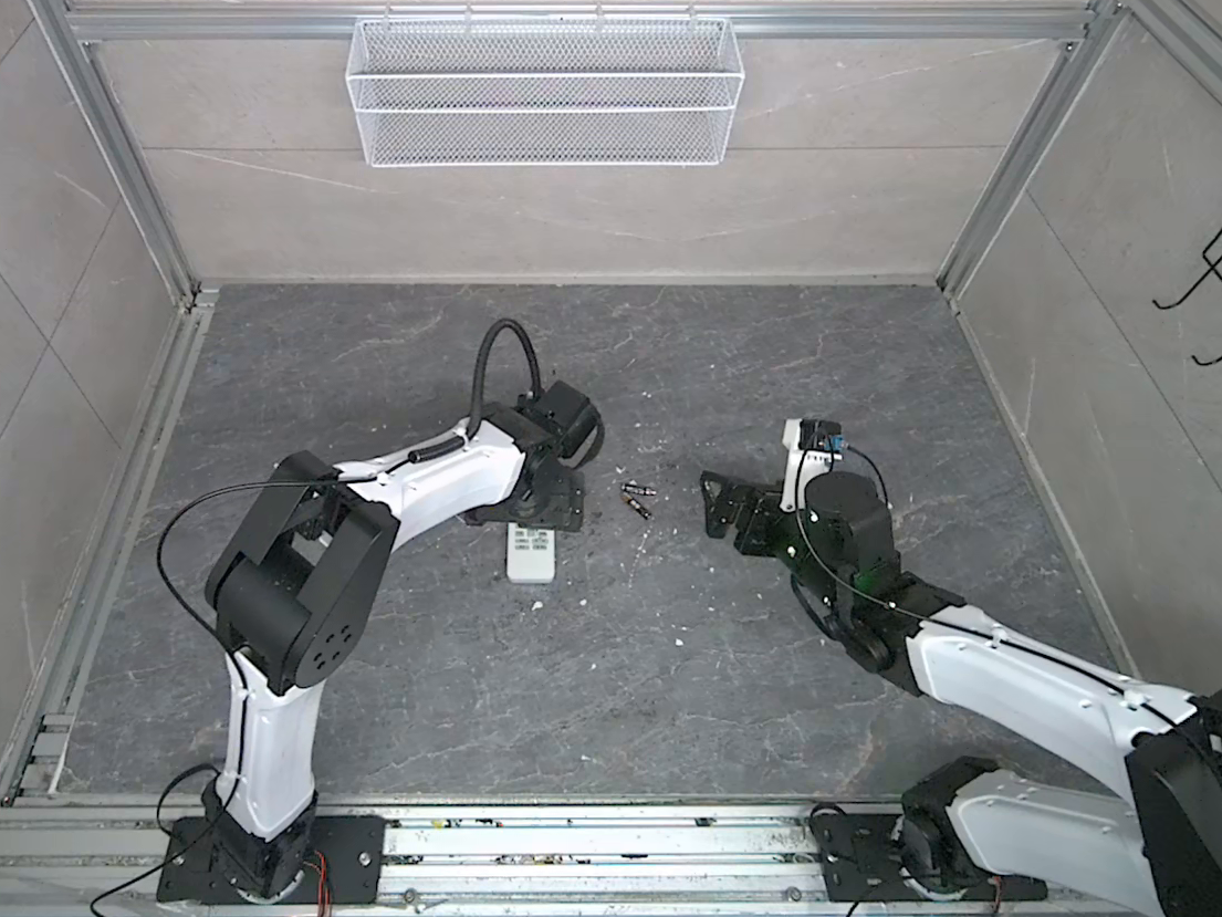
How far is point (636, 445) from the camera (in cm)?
104.9
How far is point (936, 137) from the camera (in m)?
1.075
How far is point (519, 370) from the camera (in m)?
1.130
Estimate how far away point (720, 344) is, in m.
1.159
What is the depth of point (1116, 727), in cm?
46.7
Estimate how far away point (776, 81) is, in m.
1.010
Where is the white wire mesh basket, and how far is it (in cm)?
(476, 106), 89.6 cm
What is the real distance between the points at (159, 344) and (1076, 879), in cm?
121.2
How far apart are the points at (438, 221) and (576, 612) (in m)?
0.583
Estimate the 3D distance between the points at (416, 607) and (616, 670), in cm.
23.2
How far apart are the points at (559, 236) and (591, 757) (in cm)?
70.6
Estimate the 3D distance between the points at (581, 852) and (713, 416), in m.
0.539
